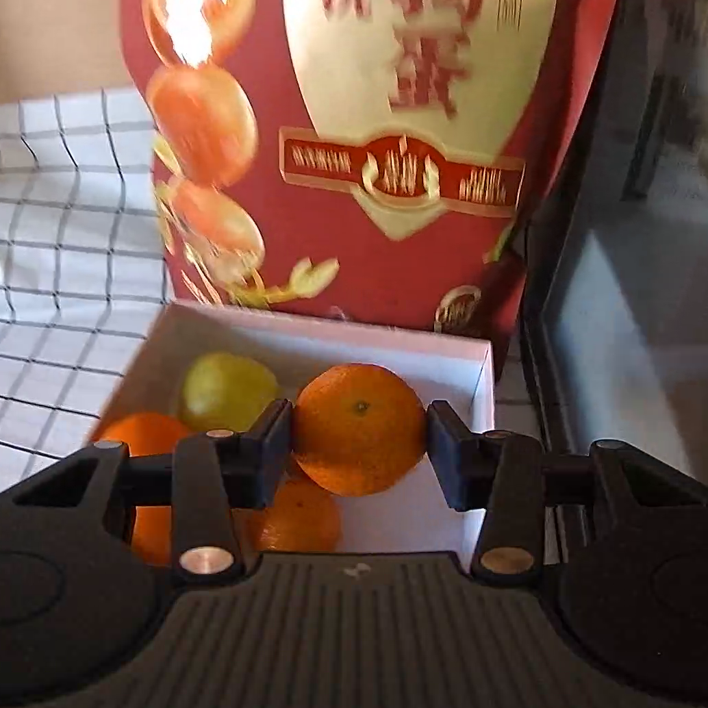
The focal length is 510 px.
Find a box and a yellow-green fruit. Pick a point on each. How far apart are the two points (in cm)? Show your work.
Box: pixel (410, 516), depth ~ 26.5 cm
Yellow-green fruit: pixel (227, 389), depth ~ 26.5 cm
Offset across the image ~ 12.3 cm
Depth offset = 26.5 - 26.5 = 0.0 cm
Total distance = sqrt(offset across the image**2 + depth offset**2) = sqrt(12.3**2 + 0.0**2) = 12.3 cm
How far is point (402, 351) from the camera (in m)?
0.29
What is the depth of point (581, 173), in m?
0.27
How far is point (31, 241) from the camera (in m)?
0.36
